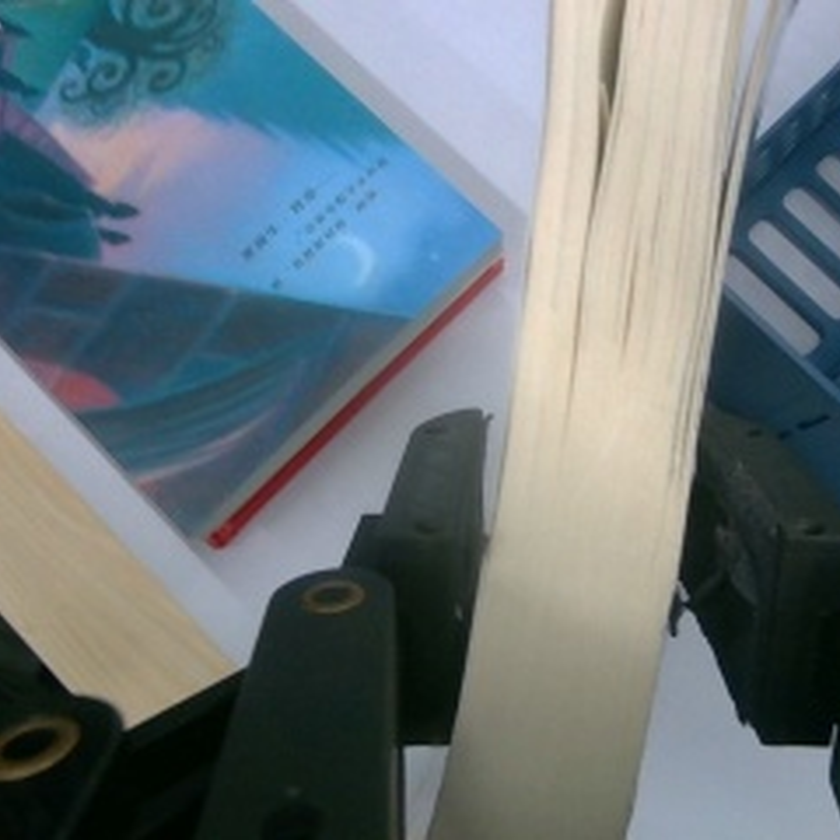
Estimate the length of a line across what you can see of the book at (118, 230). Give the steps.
Actual span ≈ 16.9 cm
Endpoints: (4, 345), (304, 45)
Span in pixels = √((304 - 4)² + (345 - 45)²) = 424 px
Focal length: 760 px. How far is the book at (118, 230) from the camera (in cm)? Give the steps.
Distance from the camera = focal length · actual span / span in pixels = 760 · 16.9 / 424 = 30.3 cm
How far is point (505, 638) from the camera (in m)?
0.073
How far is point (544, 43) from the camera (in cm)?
36.4
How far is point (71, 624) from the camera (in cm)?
33.3
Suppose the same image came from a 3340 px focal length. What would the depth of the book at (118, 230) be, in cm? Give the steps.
Distance from the camera = focal length · actual span / span in pixels = 3340 · 16.9 / 424 = 133.1 cm
